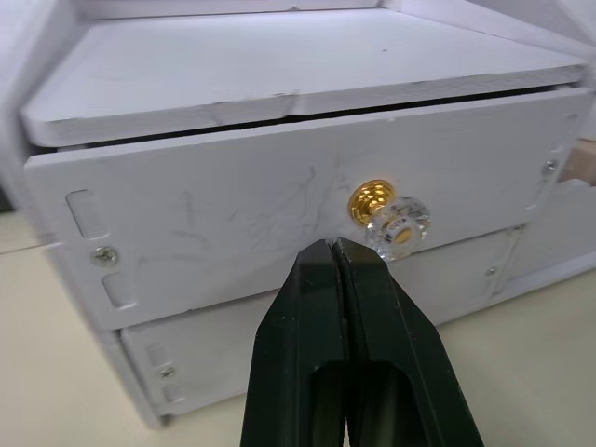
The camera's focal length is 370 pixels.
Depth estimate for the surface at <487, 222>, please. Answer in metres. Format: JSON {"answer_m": 0.122}
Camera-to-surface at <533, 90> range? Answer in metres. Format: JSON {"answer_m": 0.104}
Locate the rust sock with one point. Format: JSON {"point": null}
